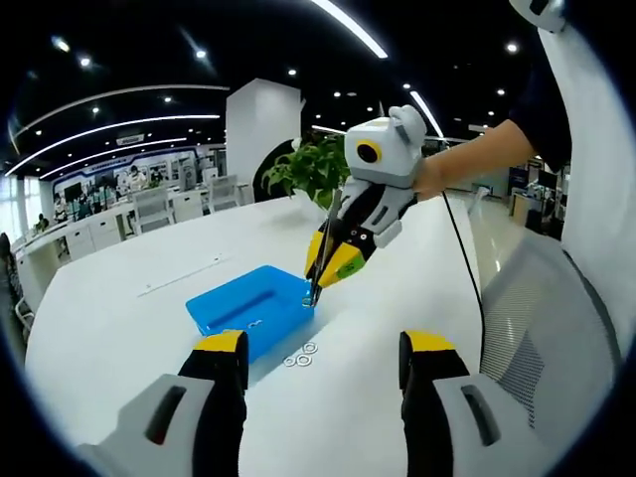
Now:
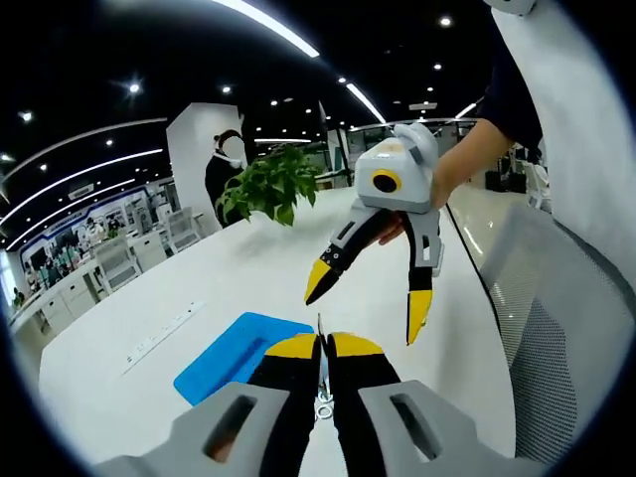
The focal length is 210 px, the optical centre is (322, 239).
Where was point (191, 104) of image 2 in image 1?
[255, 80]
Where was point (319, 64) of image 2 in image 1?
[386, 65]
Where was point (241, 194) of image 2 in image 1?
[289, 171]
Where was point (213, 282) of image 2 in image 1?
[244, 242]
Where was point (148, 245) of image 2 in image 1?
[187, 202]
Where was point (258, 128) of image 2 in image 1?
[318, 116]
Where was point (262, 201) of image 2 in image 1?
[306, 181]
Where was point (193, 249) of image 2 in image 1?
[230, 212]
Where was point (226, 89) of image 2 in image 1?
[292, 72]
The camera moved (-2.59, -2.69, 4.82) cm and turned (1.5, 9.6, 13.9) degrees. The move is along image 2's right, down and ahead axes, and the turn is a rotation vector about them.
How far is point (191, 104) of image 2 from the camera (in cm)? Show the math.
Match in image 1: (255, 80)
Lens distortion: too large to triangulate
Depth by eye ~ 231.1 cm
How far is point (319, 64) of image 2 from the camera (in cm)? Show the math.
Match in image 1: (386, 65)
Lens distortion: too large to triangulate
Depth by eye ~ 255.7 cm
